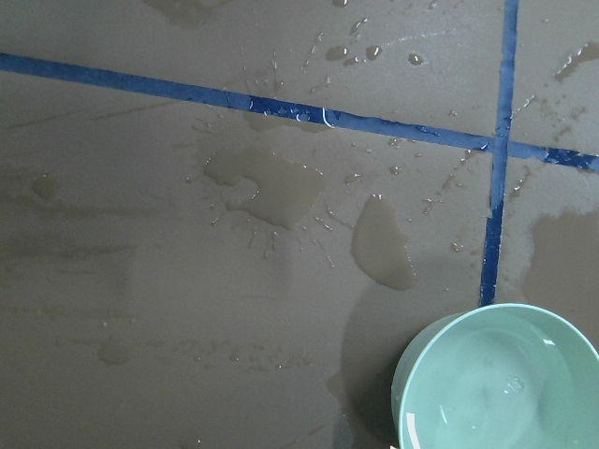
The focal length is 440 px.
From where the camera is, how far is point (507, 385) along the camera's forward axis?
0.26 metres

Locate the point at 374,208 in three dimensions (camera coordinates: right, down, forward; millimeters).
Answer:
(45, -12, 264)

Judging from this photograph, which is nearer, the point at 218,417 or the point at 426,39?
the point at 218,417

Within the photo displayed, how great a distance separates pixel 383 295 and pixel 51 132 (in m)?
0.21

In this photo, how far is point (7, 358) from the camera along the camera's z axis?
0.762 feet

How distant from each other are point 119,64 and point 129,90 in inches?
0.64

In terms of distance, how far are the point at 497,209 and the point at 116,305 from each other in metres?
0.23

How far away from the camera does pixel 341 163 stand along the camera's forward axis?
26.3 cm

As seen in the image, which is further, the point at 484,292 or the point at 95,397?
the point at 484,292

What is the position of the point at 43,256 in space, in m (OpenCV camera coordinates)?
(-0.140, 0.016, 0.238)

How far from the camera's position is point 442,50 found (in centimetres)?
27.6

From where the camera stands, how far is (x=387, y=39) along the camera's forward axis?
0.27 m

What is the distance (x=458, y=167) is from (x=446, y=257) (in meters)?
0.06

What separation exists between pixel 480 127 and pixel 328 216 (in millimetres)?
114

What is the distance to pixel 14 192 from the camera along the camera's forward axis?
23.7 cm

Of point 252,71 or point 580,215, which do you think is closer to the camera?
point 252,71

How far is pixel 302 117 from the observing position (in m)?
0.26

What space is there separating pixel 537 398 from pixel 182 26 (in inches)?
11.91

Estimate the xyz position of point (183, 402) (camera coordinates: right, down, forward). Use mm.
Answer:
(-65, 98, 243)

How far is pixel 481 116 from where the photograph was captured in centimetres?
27.7

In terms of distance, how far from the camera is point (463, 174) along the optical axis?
27.3 cm
